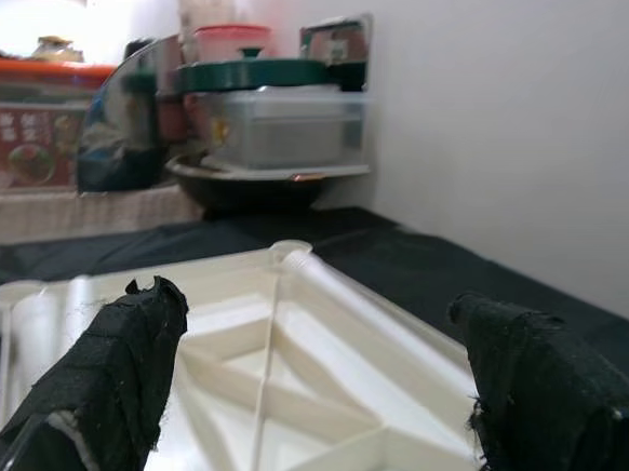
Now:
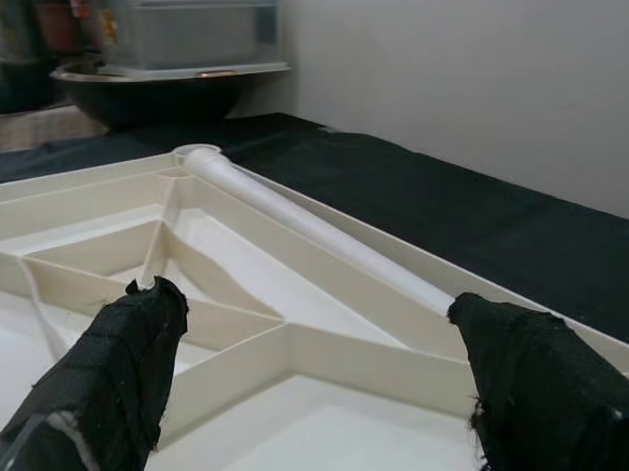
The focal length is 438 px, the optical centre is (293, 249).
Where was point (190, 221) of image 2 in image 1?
[288, 315]
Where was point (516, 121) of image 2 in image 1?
[586, 243]
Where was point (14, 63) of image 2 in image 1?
[135, 149]
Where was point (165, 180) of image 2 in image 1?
[270, 278]
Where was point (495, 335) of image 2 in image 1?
on the gripper
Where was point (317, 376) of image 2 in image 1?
out of view
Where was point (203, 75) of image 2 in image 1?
[297, 177]
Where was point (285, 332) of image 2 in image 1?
[383, 434]
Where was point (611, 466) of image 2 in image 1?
on the gripper
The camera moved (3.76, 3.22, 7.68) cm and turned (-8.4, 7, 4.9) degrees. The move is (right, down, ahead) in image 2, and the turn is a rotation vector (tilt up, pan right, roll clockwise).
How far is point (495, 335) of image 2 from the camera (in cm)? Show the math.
Match in image 1: it moves with the camera, so can't triangulate
Depth ~ 8.8 cm
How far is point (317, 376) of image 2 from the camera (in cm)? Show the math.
Match in image 1: out of view, so can't triangulate
Depth ~ 25.7 cm
